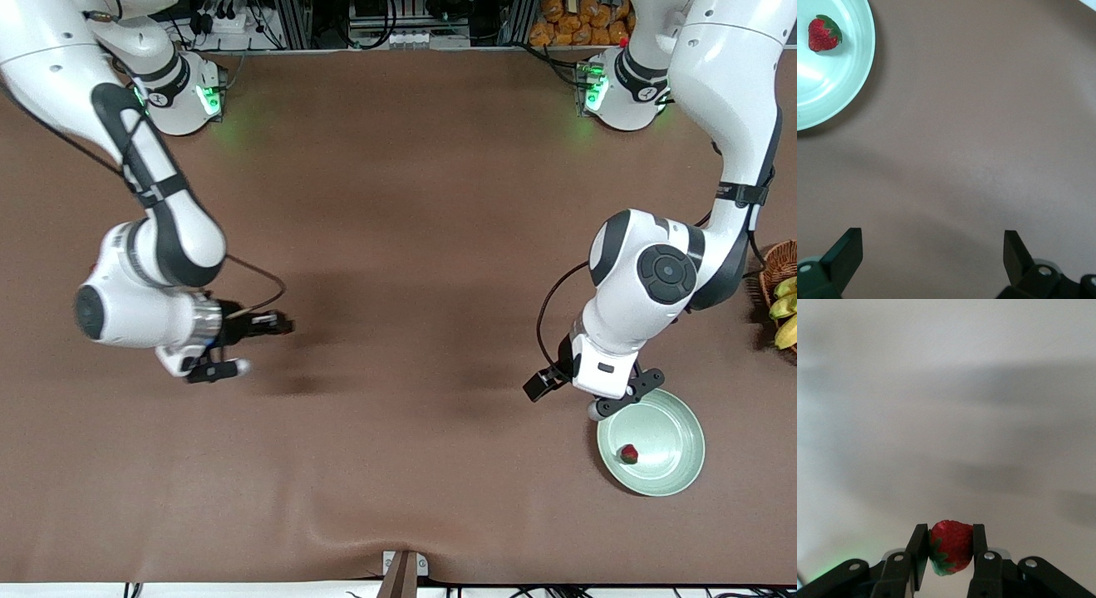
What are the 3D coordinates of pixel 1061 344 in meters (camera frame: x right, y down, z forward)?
(0.089, -0.081, 0.180)

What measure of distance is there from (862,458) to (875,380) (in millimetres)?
126

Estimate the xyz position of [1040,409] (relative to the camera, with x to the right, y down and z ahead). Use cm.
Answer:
(8.2, -3.4, 20.3)

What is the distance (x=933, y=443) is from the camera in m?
0.288

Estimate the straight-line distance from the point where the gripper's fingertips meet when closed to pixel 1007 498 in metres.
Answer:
0.106

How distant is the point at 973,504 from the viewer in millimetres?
279

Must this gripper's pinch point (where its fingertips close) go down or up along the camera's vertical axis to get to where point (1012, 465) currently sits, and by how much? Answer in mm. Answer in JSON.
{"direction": "up", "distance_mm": 43}

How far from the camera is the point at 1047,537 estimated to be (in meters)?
0.234

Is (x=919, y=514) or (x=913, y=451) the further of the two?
(x=919, y=514)

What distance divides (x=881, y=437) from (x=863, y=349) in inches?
4.49

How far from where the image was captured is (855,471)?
0.397 metres

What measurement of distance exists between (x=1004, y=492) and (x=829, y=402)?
30.1cm

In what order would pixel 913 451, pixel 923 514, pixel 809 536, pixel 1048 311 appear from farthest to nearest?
pixel 809 536 > pixel 923 514 > pixel 913 451 > pixel 1048 311

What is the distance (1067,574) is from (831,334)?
40.9 centimetres

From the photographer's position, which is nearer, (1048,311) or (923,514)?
(1048,311)

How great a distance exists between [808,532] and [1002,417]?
574 millimetres

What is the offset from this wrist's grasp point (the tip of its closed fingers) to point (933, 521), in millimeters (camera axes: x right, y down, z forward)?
(-20, 38, 165)

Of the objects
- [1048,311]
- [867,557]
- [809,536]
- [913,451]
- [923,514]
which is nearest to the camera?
[1048,311]

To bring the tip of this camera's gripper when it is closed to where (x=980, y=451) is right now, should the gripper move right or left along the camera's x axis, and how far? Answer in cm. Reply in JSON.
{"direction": "right", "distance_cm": 3.3}

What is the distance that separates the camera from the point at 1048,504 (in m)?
0.223

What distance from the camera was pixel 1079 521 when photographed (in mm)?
210

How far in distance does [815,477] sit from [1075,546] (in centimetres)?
45.9

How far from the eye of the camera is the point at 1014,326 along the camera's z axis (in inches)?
7.75

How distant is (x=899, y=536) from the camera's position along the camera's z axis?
15.14 inches

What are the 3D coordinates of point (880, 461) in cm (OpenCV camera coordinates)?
(-9.5, 1.9, 35.5)

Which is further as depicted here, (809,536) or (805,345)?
(809,536)

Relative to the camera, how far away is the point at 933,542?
0.144m
